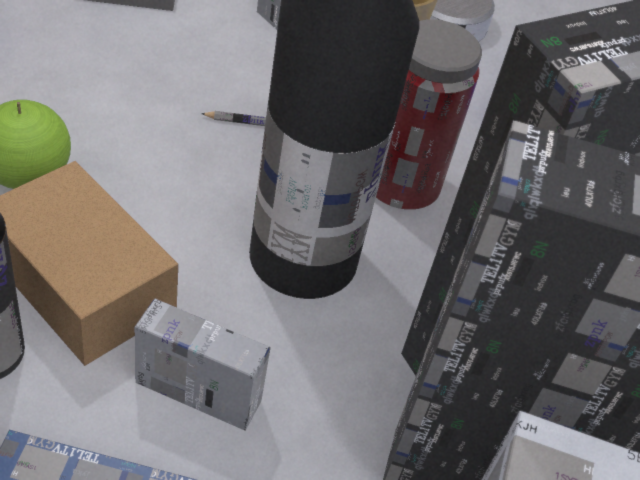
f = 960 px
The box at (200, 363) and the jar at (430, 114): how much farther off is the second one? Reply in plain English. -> About 113 mm further away.
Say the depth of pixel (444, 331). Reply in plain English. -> 497 mm or so.
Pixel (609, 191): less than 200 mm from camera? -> No
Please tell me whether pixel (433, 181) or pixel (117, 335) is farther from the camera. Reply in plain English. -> It's pixel (433, 181).
